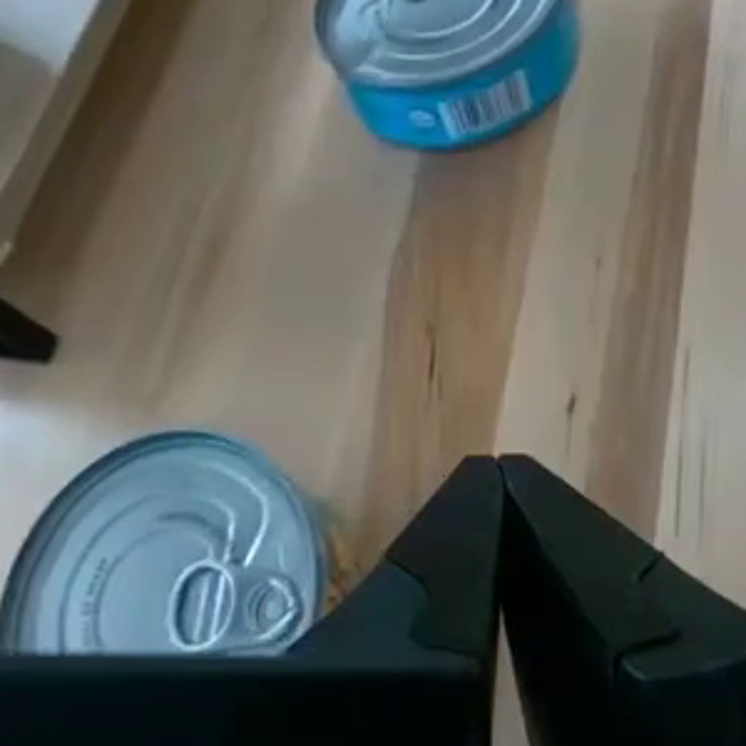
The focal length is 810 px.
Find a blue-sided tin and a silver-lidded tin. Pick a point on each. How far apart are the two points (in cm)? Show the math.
Blue-sided tin: at (451, 23), depth ≈ 24.7 cm
Silver-lidded tin: at (167, 578), depth ≈ 19.3 cm
Gap in the image plane ≈ 17.0 cm
Depth gap = 24.7 − 19.3 = 5.4 cm
Total distance = √(gap in the image plane² + depth gap²) = √(17.0² + 5.4²) = 17.8 cm
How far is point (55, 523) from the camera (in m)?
0.206
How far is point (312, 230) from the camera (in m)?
0.268
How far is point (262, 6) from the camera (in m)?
0.328
